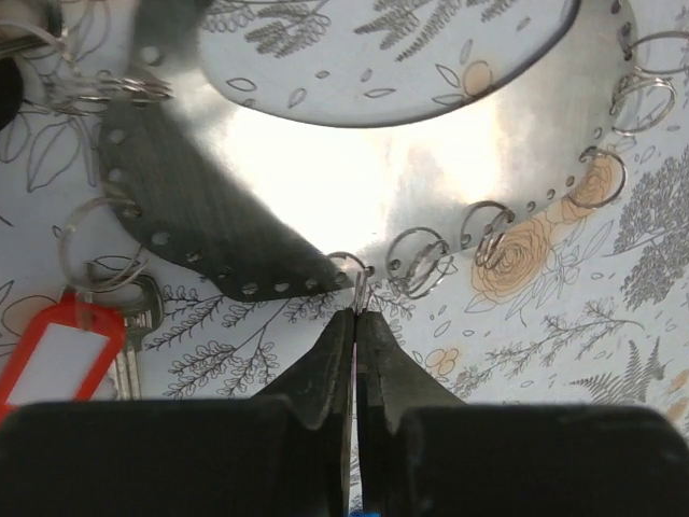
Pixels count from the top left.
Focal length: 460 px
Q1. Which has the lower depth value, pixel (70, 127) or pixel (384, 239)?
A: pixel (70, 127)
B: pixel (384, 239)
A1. A: pixel (70, 127)

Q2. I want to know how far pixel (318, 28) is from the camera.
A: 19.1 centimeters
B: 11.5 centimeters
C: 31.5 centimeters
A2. B: 11.5 centimeters

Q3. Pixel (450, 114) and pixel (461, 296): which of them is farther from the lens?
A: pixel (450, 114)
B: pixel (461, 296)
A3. B: pixel (461, 296)

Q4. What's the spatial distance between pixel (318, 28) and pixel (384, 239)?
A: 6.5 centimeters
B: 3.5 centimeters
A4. A: 6.5 centimeters

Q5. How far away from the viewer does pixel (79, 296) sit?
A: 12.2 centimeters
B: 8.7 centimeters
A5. A: 12.2 centimeters

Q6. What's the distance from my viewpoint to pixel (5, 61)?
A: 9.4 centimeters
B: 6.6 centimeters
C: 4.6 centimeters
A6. A: 9.4 centimeters

